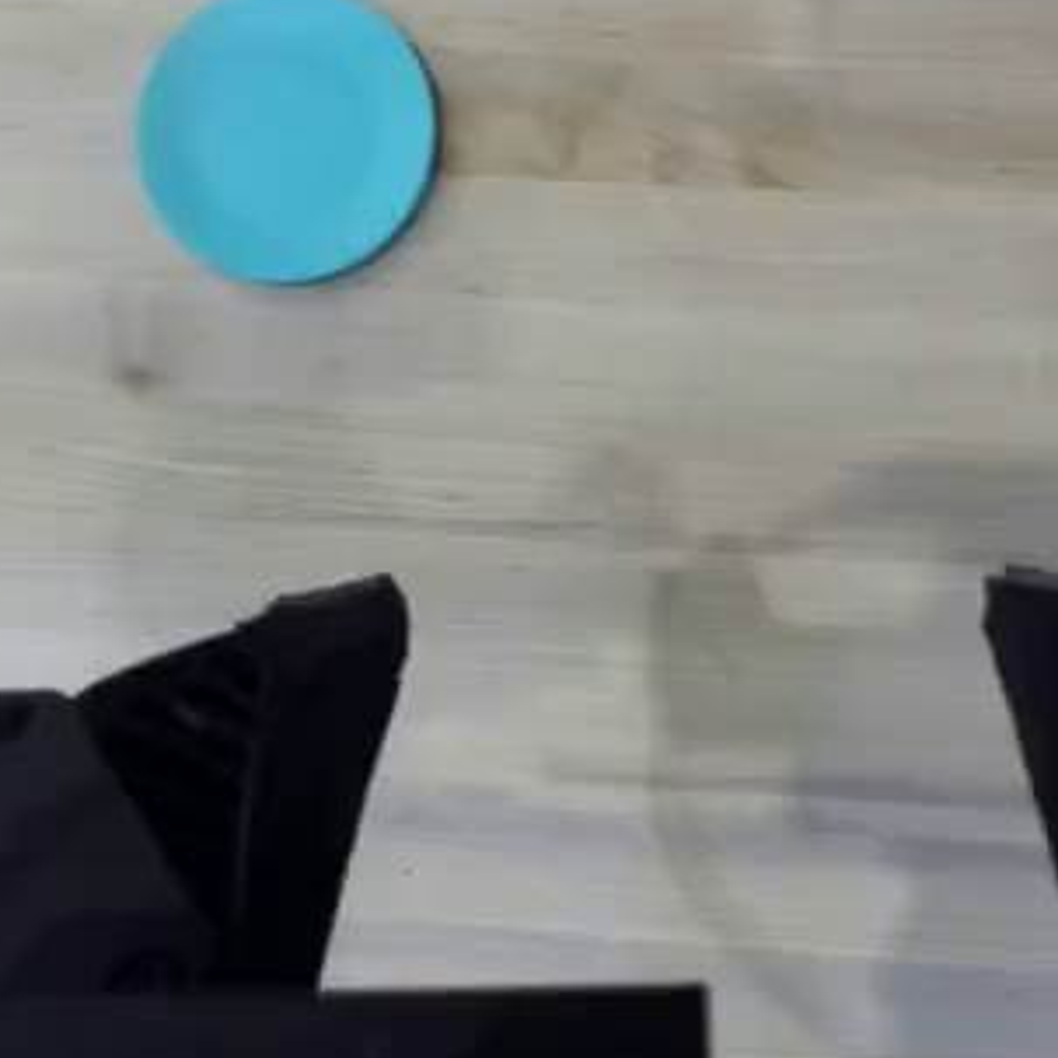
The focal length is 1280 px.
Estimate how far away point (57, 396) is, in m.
0.491
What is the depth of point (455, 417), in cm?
48.3
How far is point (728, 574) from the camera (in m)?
0.475
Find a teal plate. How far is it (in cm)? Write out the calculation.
Location: (288, 130)
Opposite edges: (141, 134), (434, 134)
Size in pixels = 434 − 141 = 293 px
Real size ≈ 11.3 cm
Distance = focal length × real size / size in pixels = 1280 × 11.3 / 293 = 49.4 cm
